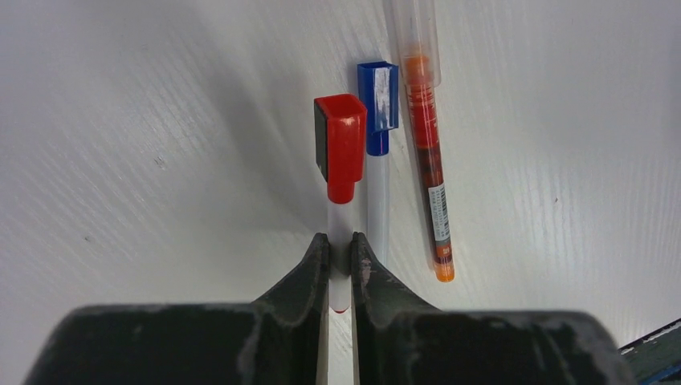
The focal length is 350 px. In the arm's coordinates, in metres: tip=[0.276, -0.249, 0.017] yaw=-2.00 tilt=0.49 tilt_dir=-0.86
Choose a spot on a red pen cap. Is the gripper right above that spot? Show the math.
Red pen cap: at (339, 108)
Where the gripper would land: (338, 230)
Offset right in the image ≈ -0.006 m
Offset up in the image ≈ 0.061 m
Image right, in the arm's axes = (cos(yaw), sin(yaw)) = (cos(-2.00), sin(-2.00)) = (-0.416, -0.909)
Image up, in the arm's axes = (-sin(yaw), cos(yaw)) = (0.909, -0.416)
Move = offset right × image right + offset up × image up = -0.006 × (-0.416, -0.909) + 0.061 × (0.909, -0.416) = (0.058, -0.020) m
Target = tip + move = (0.276, -0.249) + (0.058, -0.020) = (0.334, -0.269) m
Distance to move = √(0.058² + (-0.020)²) = 0.061 m
Lined up (within 0.02 m)? 0.061 ≥ 0.02, so no
